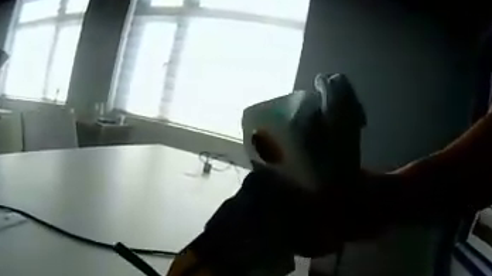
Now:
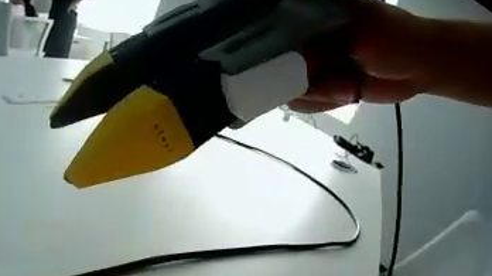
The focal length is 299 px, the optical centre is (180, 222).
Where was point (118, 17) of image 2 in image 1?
[36, 84]
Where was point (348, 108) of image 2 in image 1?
hidden
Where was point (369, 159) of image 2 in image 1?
hidden
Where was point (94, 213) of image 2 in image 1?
out of view
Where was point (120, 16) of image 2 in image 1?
[38, 82]
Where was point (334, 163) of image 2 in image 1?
hidden
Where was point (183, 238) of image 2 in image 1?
out of view
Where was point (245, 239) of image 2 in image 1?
out of view
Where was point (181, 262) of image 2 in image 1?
out of view
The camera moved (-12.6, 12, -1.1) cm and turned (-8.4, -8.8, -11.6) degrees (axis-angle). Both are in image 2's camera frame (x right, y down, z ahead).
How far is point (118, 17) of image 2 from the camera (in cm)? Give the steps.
In image 1: (36, 84)
Lens distortion: too large to triangulate
Depth ≈ 332.0 cm
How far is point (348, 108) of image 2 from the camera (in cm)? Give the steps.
In image 1: hidden, so can't triangulate
Depth ≈ 196.1 cm
